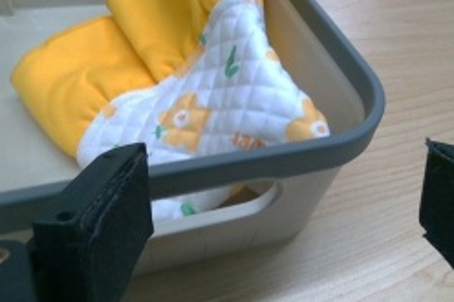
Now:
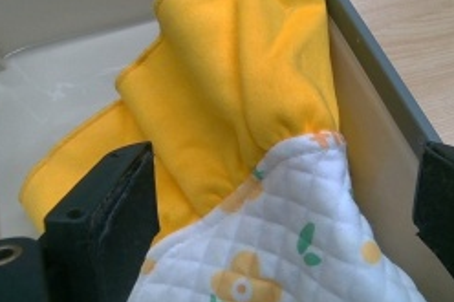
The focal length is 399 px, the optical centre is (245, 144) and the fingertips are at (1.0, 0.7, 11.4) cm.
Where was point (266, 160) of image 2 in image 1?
[209, 21]
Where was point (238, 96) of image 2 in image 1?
out of view
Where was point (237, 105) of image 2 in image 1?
out of view
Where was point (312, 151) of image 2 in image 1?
[238, 2]
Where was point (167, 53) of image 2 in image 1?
out of view
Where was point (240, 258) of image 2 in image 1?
[183, 99]
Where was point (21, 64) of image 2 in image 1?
[26, 14]
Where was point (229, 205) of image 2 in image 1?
[179, 73]
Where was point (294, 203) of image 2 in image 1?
[225, 42]
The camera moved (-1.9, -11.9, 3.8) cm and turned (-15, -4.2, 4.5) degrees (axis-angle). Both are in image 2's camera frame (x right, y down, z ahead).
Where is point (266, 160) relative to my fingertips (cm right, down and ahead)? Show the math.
Same point in image 1: (209, 21)
Lens distortion: small
Corrected for the turn = (209, 21) rotated by (15, 4.2, -4.5) degrees = (221, -103)
Parallax in y = -103 - 160 = -263 px
Pixels from centre = -103 - 144 = -247 px
Depth = (focal length × move down - pixels from centre × move ahead) / parallax = (399 × (-11.9) - (-247) × 3.8) / (-263) = (-4748.1 - (-938.6)) / (-263) = -3809.5 / (-263) = 14.5 cm
Right of the camera = (x - centre x) × depth / focal length = (266 - 245) × 14.5 / 399 = 0.8 cm
Down from the camera = (y - centre y) × depth / focal length = (160 - 144) × 14.5 / 399 = 0.6 cm
From the fingertips = (right, down, depth) - fingertips = (0.8, 0.6, 14.5) - (1.0, 0.7, 11.4) = (-0.2, -0.1, 3.1) cm
Is that point where the fingertips would close? no
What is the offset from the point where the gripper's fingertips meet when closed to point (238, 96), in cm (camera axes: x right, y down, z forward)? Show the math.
Same point in image 1: out of view, so can't triangulate
Depth by eye ≈ 14.2 cm
Right of the camera = (x - centre x) × depth / focal length = (238 - 245) × 14.2 / 399 = -0.2 cm
Down from the camera = (y - centre y) × depth / focal length = (96 - 144) × 14.2 / 399 = -1.7 cm
From the fingertips = (right, down, depth) - fingertips = (-0.2, -1.7, 14.2) - (1.0, 0.7, 11.4) = (-1.2, -2.4, 2.8) cm
Is that point where the fingertips would close? no
